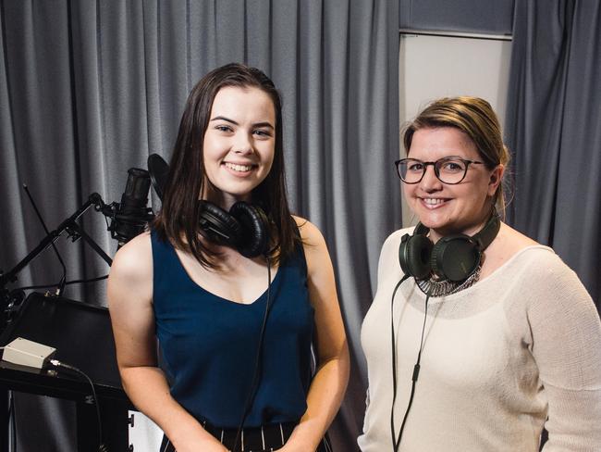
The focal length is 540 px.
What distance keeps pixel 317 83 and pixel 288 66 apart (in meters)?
0.16

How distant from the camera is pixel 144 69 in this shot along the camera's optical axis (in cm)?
251

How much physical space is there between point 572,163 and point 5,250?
2.91m

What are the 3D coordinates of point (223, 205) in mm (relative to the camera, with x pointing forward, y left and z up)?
(1203, 171, 46)

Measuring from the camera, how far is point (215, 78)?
1.12 meters

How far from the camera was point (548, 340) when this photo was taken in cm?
96

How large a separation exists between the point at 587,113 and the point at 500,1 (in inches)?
30.4

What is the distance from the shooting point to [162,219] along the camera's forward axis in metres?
1.17

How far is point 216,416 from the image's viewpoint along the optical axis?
1113 millimetres

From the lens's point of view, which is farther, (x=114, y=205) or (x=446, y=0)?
(x=446, y=0)

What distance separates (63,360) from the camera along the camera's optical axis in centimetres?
147

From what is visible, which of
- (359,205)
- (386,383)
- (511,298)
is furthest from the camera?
(359,205)

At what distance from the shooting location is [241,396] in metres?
1.11

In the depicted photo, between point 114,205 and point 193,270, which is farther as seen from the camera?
point 114,205

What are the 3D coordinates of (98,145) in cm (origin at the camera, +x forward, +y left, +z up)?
(247, 92, 36)

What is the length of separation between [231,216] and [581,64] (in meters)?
2.63

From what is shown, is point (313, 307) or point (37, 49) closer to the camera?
point (313, 307)

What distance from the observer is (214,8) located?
101 inches

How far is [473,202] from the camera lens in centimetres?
110

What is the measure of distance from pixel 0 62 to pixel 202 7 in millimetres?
916

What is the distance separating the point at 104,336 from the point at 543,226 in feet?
7.93

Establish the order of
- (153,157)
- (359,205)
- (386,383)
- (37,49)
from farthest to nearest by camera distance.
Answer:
(359,205) → (37,49) → (153,157) → (386,383)

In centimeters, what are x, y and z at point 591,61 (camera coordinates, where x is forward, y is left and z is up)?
(293, -157, 88)
